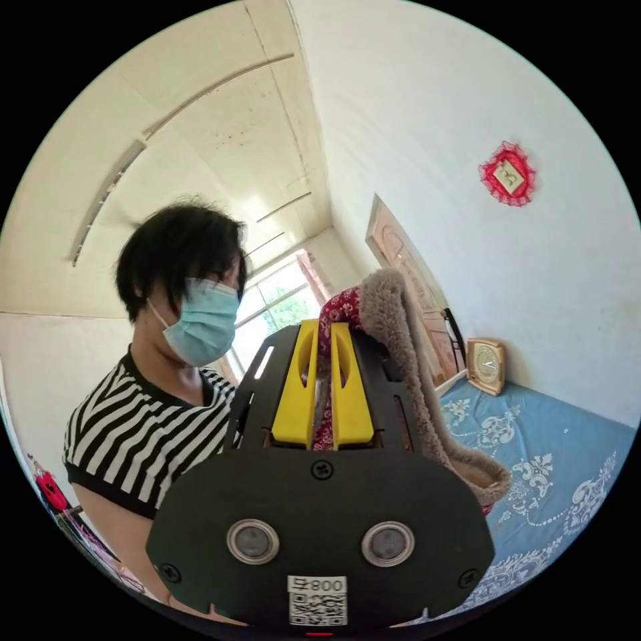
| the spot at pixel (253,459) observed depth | 4.5 cm |
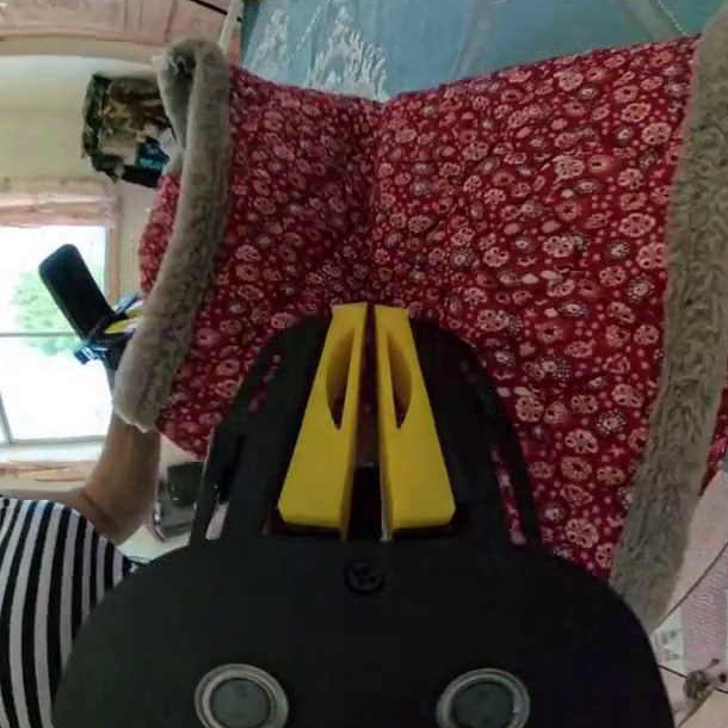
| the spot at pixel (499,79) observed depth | 14.3 cm |
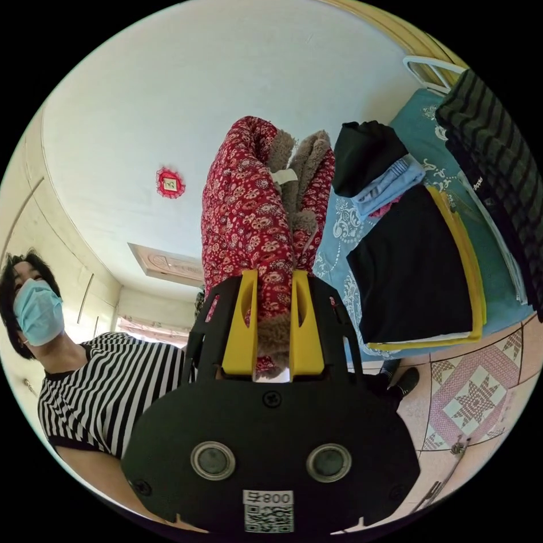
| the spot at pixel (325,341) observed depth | 6.8 cm |
